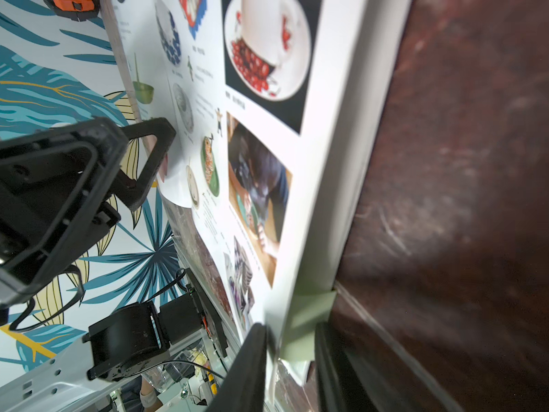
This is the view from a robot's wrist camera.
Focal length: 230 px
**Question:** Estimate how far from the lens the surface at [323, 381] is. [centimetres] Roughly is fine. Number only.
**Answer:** 7

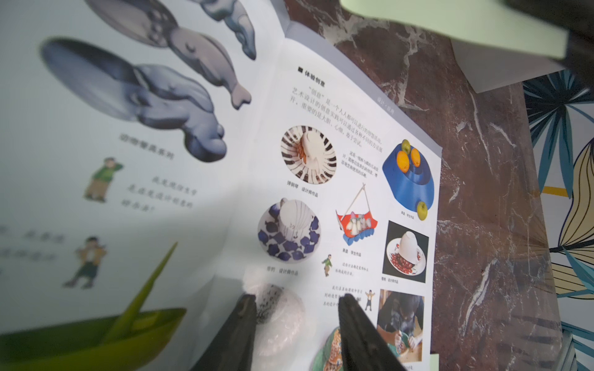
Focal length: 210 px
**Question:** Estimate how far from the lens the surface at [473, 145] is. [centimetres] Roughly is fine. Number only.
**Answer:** 27

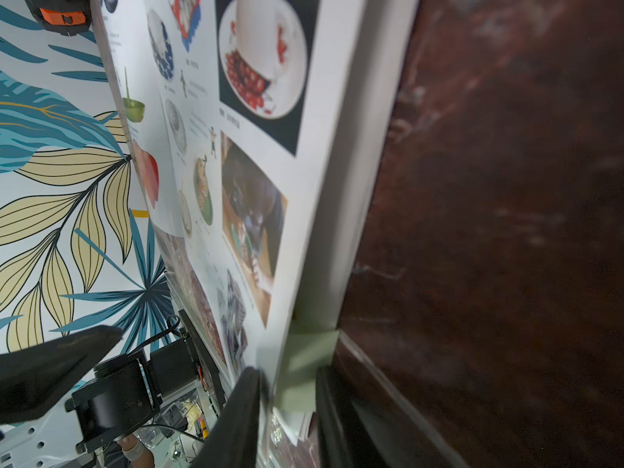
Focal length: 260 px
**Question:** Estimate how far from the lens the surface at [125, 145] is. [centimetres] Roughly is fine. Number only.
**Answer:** 55

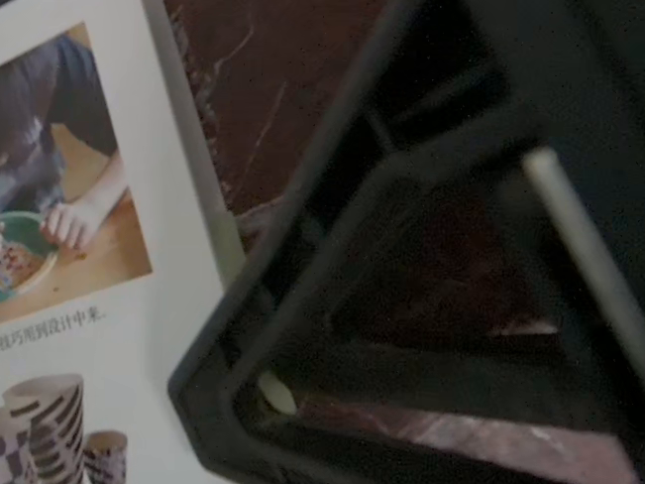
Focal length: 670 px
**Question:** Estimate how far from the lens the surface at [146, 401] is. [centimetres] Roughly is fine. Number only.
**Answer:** 13

